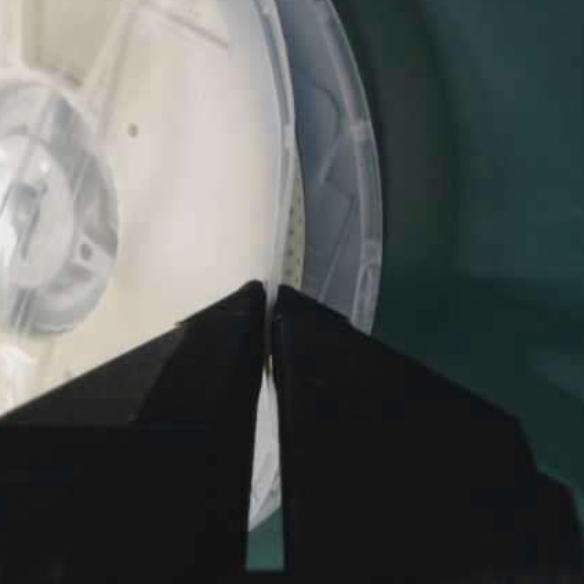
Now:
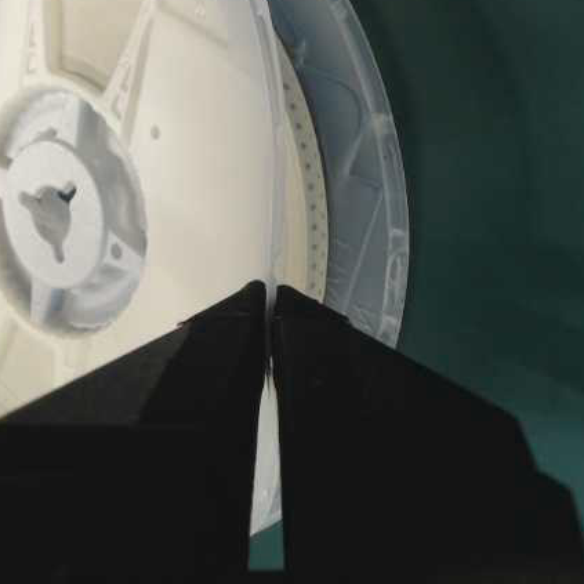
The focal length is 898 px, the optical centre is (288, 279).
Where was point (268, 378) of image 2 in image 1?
moved
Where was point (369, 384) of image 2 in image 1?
on the gripper
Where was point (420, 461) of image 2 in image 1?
on the gripper
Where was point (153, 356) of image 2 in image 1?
on the gripper
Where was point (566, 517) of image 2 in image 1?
on the gripper
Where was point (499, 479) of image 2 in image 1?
on the gripper
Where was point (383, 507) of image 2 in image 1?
on the gripper
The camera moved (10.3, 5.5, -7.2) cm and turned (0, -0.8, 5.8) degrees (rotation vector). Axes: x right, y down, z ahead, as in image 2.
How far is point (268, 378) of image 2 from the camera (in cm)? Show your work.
Match in image 1: it moved, so can't triangulate
Depth by eye ≈ 13.8 cm
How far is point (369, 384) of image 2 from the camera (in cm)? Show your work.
Match in image 1: it moves with the camera, so can't triangulate
Depth by eye ≈ 9.8 cm
